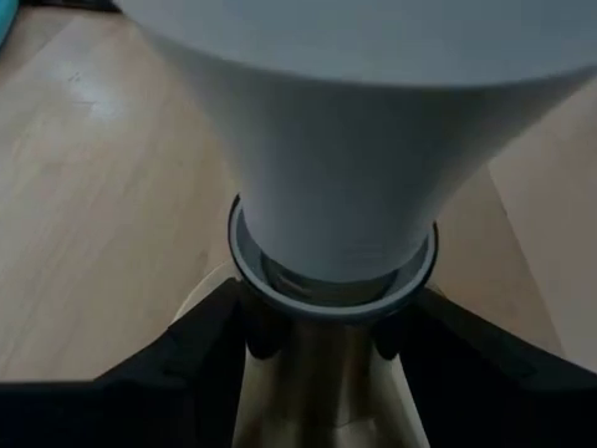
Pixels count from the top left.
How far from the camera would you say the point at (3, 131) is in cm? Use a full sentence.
The camera is separated from the point at (3, 131) by 22.4 centimeters.
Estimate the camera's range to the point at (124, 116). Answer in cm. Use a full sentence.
The depth at the point at (124, 116) is 23.0 centimeters.
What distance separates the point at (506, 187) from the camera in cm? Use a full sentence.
The point at (506, 187) has a depth from the camera of 18.8 centimeters.
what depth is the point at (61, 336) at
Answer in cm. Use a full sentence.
The distance from the camera to the point at (61, 336) is 14.2 centimeters.
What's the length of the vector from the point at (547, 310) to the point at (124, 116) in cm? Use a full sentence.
Taking depth into account, the point at (547, 310) and the point at (124, 116) are 22.8 centimeters apart.
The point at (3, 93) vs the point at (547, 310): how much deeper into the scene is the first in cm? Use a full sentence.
The range offset of the point at (3, 93) beyond the point at (547, 310) is 10.3 centimeters.
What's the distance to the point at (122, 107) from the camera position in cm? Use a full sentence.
The range from the camera to the point at (122, 107) is 23.6 centimeters.
